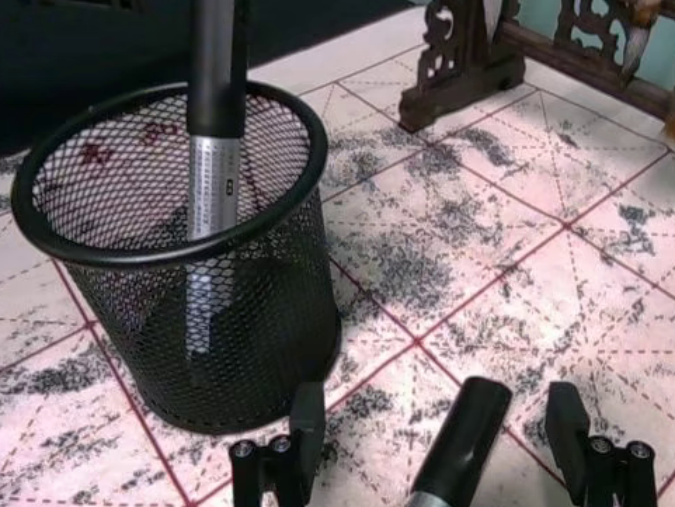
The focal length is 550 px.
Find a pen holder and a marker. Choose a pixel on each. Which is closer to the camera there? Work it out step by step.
Pen holder: pixel (177, 295), depth ≈ 14.9 cm
Marker: pixel (459, 440), depth ≈ 18.1 cm
Depths: 14.9 < 18.1
Closer to the camera: pen holder
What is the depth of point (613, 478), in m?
0.130
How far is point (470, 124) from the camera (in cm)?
34.4
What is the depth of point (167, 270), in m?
0.142
